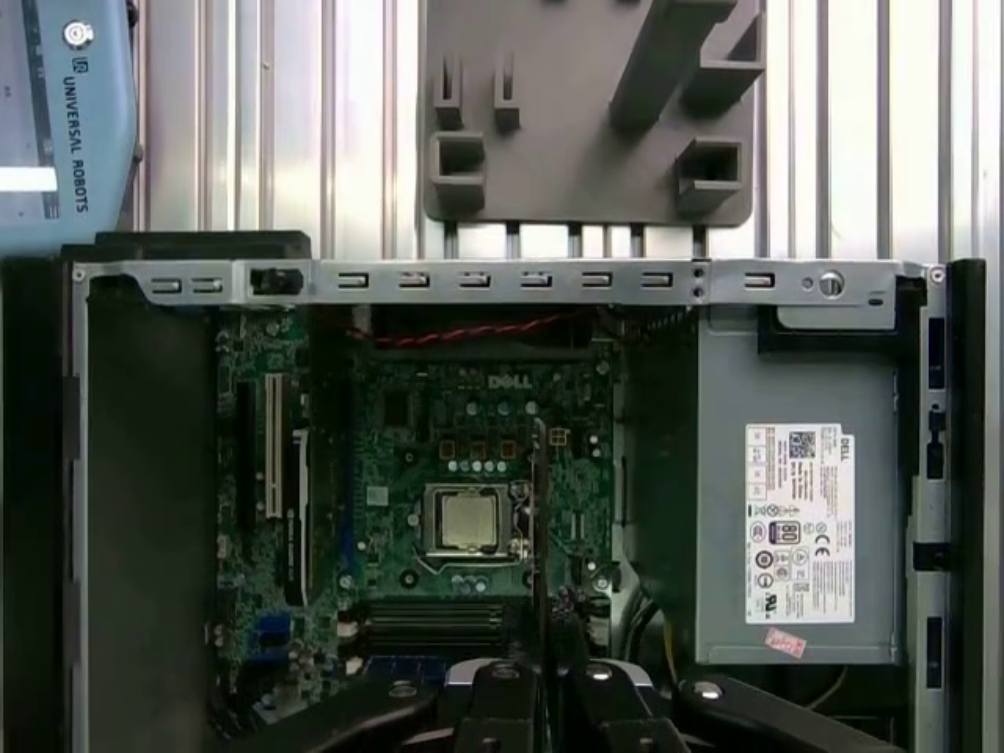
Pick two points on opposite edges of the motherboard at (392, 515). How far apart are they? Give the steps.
True size ≈ 24.2 cm
Opposite edges: (217, 513), (611, 519)
Size in pixels = √((611 - 217)² + (519 - 513)²) = 394 px
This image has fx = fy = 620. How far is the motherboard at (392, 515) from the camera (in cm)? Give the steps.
Distance from the camera = focal length × true size / size in pixels = 620 × 24.2 / 394 = 38.1 cm
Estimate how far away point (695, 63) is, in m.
0.36
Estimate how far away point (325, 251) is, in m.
0.39
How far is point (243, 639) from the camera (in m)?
0.38
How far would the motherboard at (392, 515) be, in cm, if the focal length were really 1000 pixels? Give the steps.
Distance from the camera = focal length × true size / size in pixels = 1000 × 24.2 / 394 = 61.4 cm
